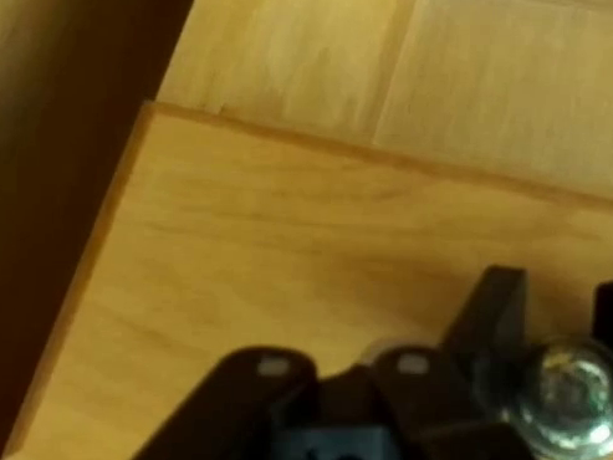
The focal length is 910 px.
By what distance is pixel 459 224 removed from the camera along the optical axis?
7.24 inches

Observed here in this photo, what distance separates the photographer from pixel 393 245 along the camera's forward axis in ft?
0.611

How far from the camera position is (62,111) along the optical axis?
0.338m

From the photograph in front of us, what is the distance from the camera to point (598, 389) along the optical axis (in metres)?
0.143

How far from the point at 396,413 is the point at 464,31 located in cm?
27.5

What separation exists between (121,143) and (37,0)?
7.8 cm

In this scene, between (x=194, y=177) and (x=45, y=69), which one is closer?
(x=194, y=177)

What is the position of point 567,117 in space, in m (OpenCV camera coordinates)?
(0.101, -0.044, 0.344)

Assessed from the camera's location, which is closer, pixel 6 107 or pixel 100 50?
pixel 6 107

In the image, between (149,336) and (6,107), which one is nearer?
(149,336)

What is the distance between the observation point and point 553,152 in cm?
34.1

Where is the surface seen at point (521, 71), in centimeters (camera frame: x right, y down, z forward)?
(8.5, -6.3, 35.3)

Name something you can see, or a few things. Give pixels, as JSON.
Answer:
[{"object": "round clear knob", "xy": [576, 403]}]

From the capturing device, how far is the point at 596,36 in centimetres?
34.8

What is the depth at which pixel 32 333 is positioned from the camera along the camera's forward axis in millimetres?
349

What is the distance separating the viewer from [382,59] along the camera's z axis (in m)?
0.343

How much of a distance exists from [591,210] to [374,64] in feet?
0.569
